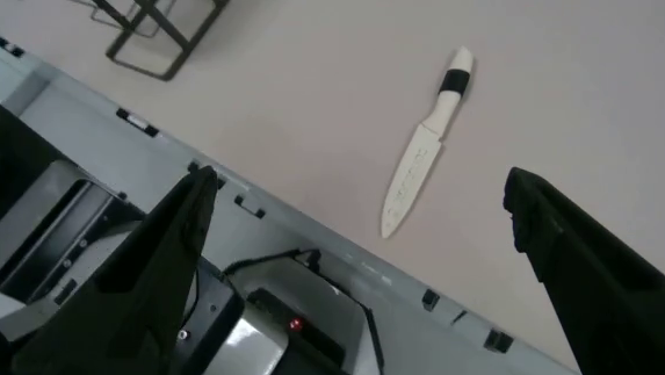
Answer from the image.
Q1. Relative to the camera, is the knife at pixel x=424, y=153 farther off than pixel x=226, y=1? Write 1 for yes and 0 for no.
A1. 0

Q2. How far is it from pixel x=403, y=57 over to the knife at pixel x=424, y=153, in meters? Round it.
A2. 0.10m

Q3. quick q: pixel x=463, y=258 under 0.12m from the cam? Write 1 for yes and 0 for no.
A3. 0

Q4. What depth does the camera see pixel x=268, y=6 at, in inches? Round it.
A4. 17in

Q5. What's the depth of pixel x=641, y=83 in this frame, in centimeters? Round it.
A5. 29cm

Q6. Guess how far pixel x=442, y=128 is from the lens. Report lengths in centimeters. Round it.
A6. 32cm

